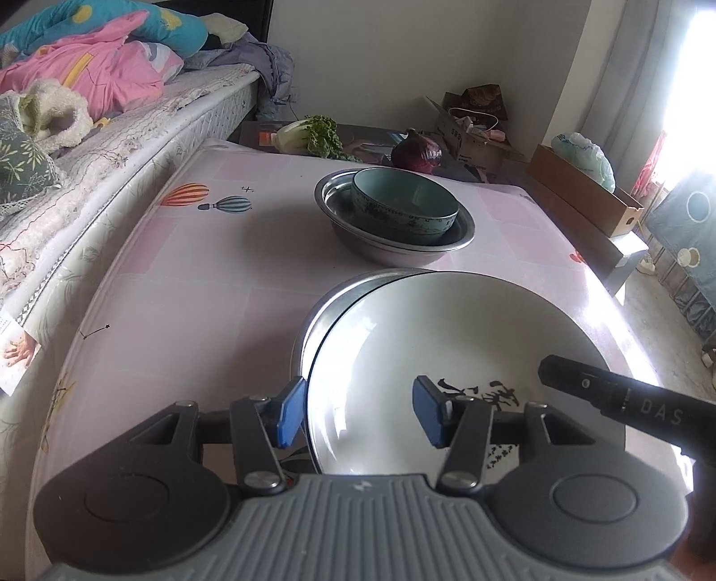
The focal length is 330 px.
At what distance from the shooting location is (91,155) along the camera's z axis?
308 mm

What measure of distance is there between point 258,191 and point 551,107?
1.503 metres

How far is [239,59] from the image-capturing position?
102.9 cm

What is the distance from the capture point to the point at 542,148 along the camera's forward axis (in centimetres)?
91.3

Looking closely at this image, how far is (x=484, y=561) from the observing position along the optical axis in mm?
38

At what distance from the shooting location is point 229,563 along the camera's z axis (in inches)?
1.47

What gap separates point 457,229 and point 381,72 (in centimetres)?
167.5

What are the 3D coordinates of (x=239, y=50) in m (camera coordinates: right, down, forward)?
(-0.514, -1.078, 1.033)

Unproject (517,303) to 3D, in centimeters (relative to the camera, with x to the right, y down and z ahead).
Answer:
(10.1, -0.2, 19.9)

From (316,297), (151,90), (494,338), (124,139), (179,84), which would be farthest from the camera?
(179,84)

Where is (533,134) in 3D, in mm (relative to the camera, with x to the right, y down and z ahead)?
(844, -843, 1324)

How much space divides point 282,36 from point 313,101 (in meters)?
0.434

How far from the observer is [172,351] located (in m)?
0.215

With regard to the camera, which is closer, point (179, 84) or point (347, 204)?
point (347, 204)

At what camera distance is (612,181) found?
0.872 metres

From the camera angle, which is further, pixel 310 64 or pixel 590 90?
pixel 310 64

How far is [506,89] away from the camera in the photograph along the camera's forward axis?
1437 millimetres

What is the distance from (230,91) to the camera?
0.810 meters

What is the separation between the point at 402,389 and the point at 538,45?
6.214ft

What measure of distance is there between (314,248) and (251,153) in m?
0.274

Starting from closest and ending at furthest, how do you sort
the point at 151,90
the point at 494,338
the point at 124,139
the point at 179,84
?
the point at 494,338 → the point at 124,139 → the point at 151,90 → the point at 179,84

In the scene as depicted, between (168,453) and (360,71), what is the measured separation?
6.344 ft

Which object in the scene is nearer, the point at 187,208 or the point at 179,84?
the point at 187,208
